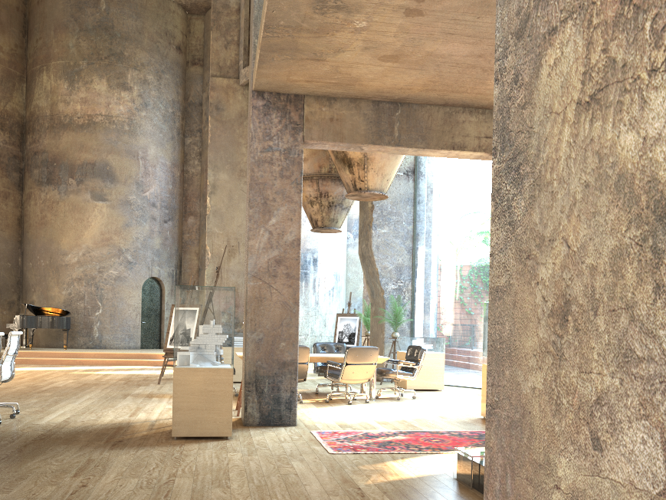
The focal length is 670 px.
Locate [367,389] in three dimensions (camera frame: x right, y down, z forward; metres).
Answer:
(0.66, 2.64, 12.62)

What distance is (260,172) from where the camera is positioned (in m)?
7.90

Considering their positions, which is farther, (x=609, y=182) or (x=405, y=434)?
(x=405, y=434)

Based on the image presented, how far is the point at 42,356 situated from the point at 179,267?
5.87m

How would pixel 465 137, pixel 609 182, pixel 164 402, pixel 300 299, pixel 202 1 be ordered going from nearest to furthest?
pixel 609 182, pixel 465 137, pixel 164 402, pixel 300 299, pixel 202 1

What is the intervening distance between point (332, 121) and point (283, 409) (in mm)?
3410

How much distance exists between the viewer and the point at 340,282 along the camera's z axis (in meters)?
22.8

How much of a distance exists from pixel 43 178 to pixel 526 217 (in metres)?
21.9

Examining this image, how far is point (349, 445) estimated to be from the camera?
6382 millimetres

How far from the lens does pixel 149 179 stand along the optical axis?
21.4 m

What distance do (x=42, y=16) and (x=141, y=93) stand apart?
3.77 m

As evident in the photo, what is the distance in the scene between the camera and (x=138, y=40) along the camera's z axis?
70.8ft

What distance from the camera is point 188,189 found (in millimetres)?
23035

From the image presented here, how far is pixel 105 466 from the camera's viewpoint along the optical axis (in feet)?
17.1

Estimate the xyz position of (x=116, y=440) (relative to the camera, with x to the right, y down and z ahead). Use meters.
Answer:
(-2.13, 1.86, 6.41)

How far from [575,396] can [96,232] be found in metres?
20.9

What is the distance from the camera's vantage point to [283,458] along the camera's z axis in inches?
225

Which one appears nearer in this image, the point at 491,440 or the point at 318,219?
the point at 491,440

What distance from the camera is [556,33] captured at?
1091 millimetres

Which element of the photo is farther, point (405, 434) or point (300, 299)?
point (300, 299)

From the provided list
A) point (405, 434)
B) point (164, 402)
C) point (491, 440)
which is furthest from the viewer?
point (164, 402)

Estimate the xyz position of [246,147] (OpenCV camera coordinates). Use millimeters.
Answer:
(-1882, -2195, 14973)

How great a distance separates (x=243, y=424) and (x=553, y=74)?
704cm
